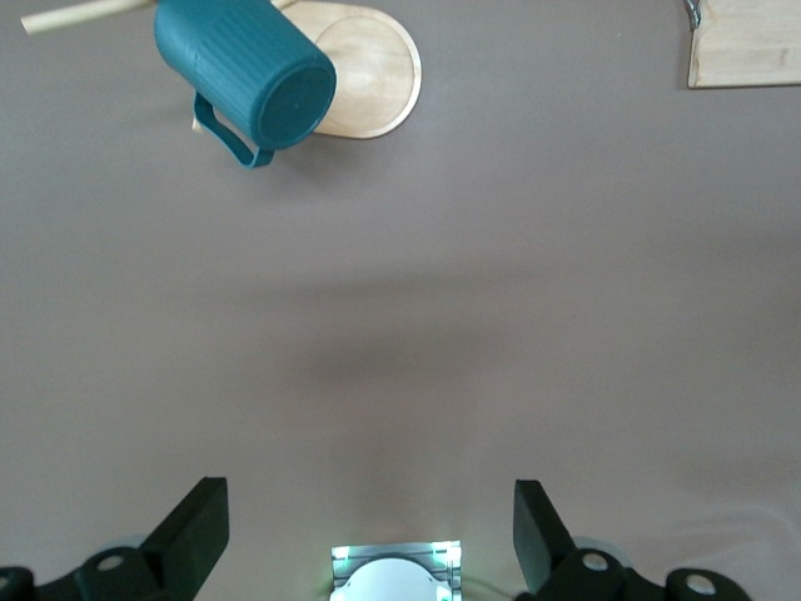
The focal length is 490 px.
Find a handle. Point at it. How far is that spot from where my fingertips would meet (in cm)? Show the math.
Where the fingertips would meet: at (374, 489), depth ≈ 16.4 cm
Handle: at (252, 159), depth ≈ 37.5 cm
Forward = object depth − fingertip depth = 37.5 − 16.4 = 21.1 cm
Right of the fingertips ≈ -10.8 cm
Down from the fingertips ≈ -17.5 cm
Distance = √(forward² + right² + down²) = √(21.1² + (-10.8)² + (-17.5)²) = 29.5 cm
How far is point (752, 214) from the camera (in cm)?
60.5
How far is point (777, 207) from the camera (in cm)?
60.3
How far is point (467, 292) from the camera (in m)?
0.623
